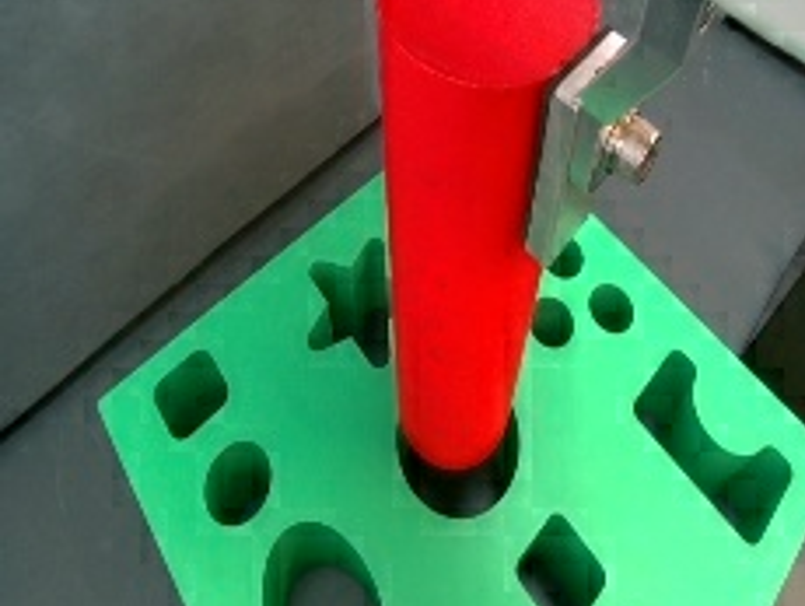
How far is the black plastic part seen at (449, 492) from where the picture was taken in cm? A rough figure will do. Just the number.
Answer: 27
